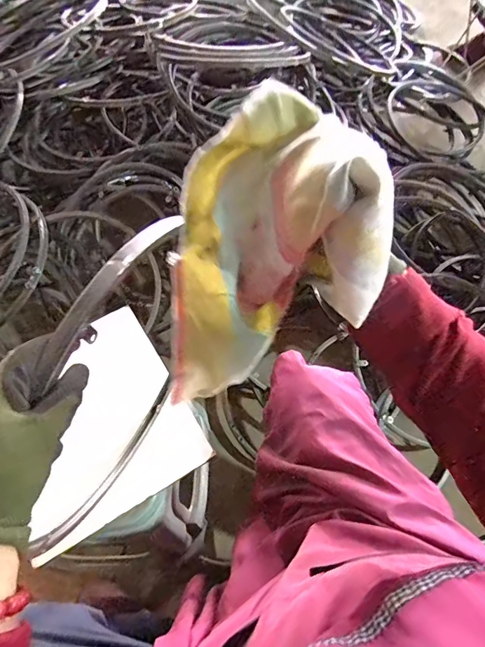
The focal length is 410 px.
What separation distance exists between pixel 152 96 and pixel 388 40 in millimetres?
925

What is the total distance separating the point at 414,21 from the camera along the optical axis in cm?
210.5

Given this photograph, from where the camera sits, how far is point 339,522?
0.491 metres

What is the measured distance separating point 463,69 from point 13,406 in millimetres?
2144

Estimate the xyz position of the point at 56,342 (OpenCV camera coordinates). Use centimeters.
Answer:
(-13.3, 1.3, 29.4)

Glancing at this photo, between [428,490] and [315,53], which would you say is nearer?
[428,490]

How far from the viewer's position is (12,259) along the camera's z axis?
38.39 inches

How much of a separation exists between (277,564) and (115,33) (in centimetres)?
145.0

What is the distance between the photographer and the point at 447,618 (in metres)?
0.228

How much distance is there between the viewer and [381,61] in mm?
1381

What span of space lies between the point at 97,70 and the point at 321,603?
57.32 inches

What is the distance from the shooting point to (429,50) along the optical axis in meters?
1.949

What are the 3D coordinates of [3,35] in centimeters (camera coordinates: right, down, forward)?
(-79.1, -95.1, 136.0)

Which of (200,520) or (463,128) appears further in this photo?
(463,128)

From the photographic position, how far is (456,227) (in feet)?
3.580

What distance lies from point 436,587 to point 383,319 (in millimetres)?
181

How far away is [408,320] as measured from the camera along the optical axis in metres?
0.314

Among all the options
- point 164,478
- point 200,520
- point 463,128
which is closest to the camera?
point 164,478

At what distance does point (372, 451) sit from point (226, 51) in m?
1.024

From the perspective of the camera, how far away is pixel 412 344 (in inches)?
12.47

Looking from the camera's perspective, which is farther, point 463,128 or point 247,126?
point 463,128

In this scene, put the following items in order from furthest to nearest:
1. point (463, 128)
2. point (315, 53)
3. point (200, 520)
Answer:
point (463, 128)
point (315, 53)
point (200, 520)

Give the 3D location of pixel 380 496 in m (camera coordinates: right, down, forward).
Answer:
(0.163, 0.204, 0.486)
